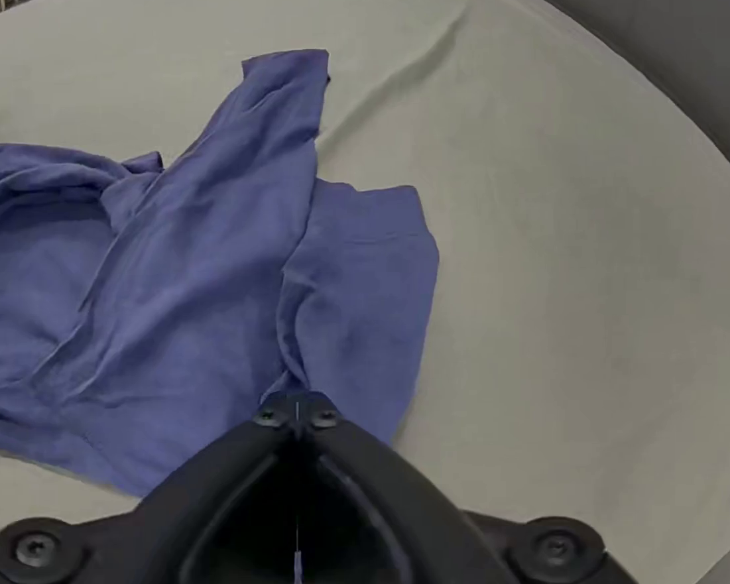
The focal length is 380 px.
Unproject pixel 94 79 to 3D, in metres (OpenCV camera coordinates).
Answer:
(-0.353, -0.275, 0.351)

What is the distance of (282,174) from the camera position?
0.891 ft

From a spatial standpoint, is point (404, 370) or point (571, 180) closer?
point (404, 370)

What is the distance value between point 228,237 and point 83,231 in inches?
4.77

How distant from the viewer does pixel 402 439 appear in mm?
195

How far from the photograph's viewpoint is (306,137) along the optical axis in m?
0.305

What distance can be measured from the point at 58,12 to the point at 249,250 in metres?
1.012

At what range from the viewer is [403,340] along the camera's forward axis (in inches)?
8.75

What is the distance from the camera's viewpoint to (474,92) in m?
0.389

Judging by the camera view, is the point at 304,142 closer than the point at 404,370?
No

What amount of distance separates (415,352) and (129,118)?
359mm

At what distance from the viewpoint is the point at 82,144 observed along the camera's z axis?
282 mm

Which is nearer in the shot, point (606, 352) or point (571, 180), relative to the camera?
point (606, 352)

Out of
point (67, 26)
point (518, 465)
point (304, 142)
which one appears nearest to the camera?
point (518, 465)

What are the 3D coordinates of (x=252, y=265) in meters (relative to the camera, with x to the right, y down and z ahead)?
(-0.069, -0.016, 0.227)

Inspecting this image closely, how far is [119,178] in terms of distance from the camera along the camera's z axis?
24.6 centimetres

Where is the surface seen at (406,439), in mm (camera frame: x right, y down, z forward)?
(24, 79, 195)

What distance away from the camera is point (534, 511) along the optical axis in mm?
179

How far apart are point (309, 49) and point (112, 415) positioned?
0.460 meters

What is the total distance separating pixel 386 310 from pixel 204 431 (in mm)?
125

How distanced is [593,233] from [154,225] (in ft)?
1.138

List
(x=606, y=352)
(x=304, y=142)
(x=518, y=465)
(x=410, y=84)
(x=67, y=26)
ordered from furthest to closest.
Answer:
(x=67, y=26), (x=410, y=84), (x=304, y=142), (x=606, y=352), (x=518, y=465)

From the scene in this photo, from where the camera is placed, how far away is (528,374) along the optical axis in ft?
0.727
